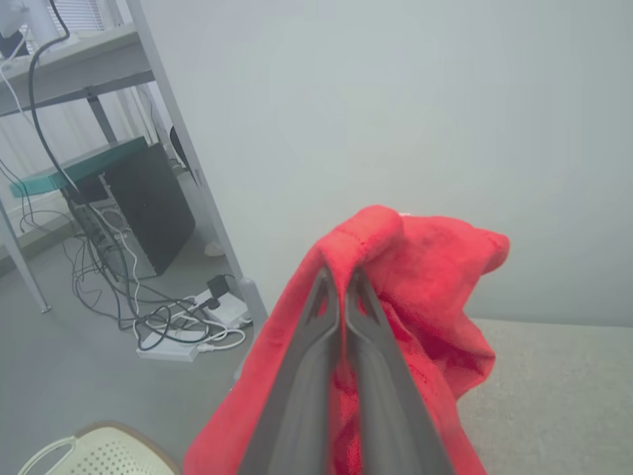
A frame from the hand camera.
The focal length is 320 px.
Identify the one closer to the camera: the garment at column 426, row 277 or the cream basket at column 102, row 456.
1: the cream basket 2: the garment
2
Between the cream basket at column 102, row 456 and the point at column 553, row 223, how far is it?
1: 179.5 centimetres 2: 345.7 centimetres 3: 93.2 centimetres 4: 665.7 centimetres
3
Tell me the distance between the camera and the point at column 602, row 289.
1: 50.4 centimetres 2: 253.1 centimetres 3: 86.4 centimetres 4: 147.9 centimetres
1
